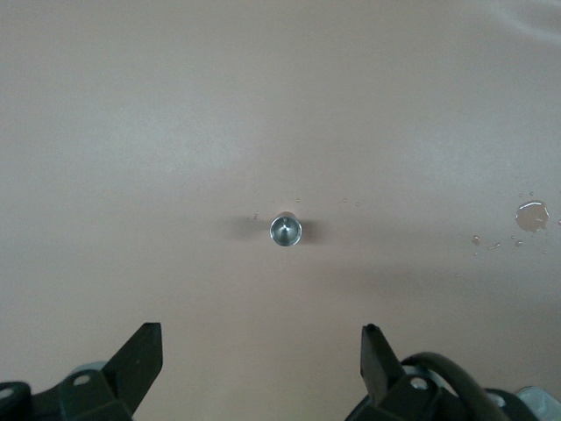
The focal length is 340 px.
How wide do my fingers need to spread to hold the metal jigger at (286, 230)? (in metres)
0.055m or so.
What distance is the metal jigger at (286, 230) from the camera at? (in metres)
Estimated at 0.583m.
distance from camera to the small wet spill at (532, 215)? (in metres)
0.633m, roughly.
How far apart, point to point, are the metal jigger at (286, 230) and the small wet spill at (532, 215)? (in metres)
I get 0.467m.
